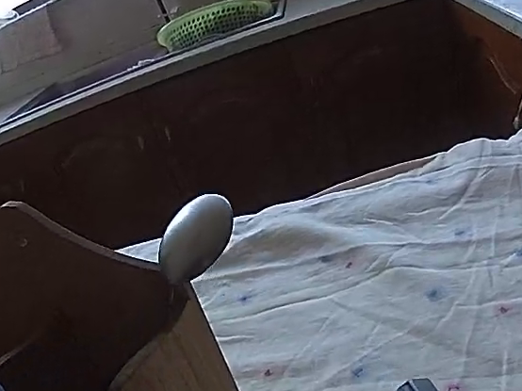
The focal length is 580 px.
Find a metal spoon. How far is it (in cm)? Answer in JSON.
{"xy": [194, 240], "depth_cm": 21.2}
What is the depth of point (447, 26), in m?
1.088
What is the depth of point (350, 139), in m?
1.257
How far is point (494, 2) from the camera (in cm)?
72.5
